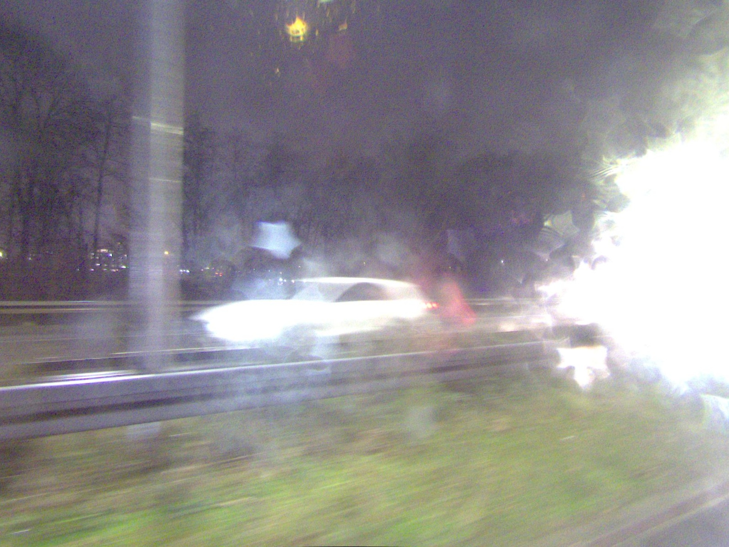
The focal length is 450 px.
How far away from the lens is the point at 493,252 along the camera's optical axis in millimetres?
38455

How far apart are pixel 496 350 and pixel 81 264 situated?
1487cm

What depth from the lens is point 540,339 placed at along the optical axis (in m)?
5.03

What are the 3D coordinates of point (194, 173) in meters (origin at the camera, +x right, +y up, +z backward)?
(-14.31, 8.02, -37.42)

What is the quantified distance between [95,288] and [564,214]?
3140 centimetres

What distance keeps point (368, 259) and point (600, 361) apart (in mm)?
14683

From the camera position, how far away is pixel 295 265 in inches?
846

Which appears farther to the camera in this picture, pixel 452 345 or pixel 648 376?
pixel 648 376

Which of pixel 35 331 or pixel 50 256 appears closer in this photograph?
pixel 35 331

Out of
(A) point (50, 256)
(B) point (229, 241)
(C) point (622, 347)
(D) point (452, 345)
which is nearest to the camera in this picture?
(D) point (452, 345)

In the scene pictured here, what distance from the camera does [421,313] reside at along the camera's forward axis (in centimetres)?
918

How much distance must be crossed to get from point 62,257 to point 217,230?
6.91m

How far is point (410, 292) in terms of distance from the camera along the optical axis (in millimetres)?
9143

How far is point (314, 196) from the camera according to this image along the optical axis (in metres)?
35.1

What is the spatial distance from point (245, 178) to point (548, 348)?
124 feet

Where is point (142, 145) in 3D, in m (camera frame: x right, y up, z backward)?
(-1.45, 0.80, -2.90)

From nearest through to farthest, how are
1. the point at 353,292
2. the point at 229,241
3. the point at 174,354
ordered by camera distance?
the point at 174,354
the point at 353,292
the point at 229,241

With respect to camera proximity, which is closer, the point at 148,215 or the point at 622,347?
the point at 148,215

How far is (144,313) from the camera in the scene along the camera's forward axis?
2948mm

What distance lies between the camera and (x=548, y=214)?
31.4 meters

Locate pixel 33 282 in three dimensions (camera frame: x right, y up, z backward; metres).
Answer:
(-10.62, -0.28, -14.12)

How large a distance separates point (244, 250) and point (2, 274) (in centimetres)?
780

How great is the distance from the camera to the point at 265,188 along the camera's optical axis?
3540 centimetres
